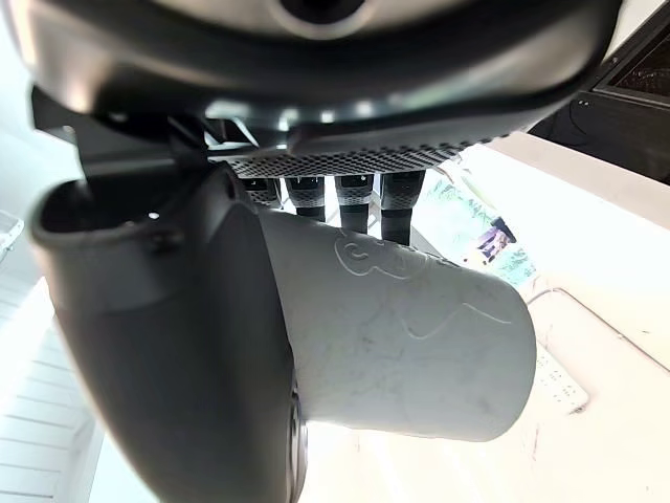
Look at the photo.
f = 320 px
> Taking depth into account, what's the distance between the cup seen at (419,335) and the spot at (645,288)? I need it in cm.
54.1
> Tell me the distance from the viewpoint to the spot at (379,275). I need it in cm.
9.0
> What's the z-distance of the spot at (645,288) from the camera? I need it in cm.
43.9
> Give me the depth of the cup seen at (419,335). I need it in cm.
8.7
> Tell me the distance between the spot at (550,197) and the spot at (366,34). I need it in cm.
56.0
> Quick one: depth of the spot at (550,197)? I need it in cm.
49.2
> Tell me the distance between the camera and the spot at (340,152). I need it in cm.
6.0
